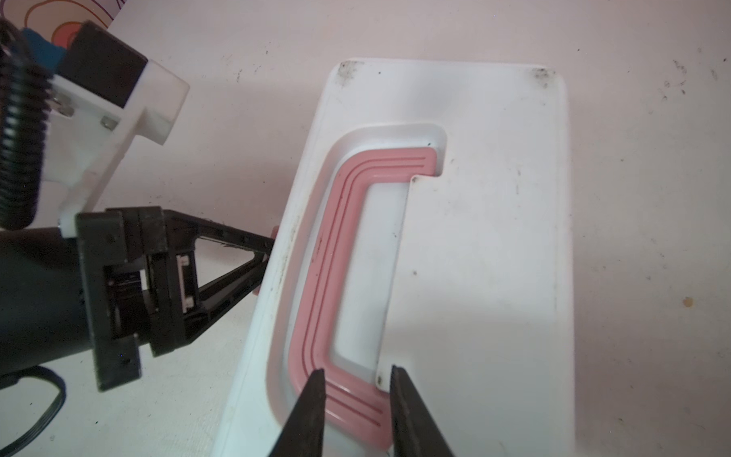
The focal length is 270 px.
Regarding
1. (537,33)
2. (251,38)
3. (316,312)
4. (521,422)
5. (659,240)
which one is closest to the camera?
(521,422)

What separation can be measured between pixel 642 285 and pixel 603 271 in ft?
0.09

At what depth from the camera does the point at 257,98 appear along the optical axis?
1.151 ft

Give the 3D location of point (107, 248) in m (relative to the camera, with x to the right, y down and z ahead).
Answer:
(-0.107, 0.008, 0.107)

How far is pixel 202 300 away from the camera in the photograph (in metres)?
0.15

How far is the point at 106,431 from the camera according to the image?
9.33 inches

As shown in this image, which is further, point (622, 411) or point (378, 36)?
point (378, 36)

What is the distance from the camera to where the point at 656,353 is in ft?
0.69

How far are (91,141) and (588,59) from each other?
1.420ft

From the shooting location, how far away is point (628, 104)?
278 millimetres

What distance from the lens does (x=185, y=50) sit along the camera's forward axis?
40.7 centimetres

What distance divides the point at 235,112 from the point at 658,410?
18.96 inches

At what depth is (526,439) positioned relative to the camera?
102 millimetres

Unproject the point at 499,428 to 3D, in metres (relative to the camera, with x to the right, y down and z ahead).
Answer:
(0.050, 0.071, 0.105)

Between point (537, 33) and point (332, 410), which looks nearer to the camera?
point (332, 410)

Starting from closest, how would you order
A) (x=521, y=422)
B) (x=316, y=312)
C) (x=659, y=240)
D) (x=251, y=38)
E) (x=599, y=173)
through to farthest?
(x=521, y=422) < (x=316, y=312) < (x=659, y=240) < (x=599, y=173) < (x=251, y=38)

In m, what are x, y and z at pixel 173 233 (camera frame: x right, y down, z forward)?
(-0.099, 0.003, 0.134)

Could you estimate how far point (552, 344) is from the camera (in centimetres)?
11.0

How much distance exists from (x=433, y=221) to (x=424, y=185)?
0.02 metres

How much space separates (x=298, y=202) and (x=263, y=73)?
0.984 ft

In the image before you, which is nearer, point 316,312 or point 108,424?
point 316,312

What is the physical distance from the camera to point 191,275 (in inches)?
5.79

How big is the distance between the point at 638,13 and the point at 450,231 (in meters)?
0.39
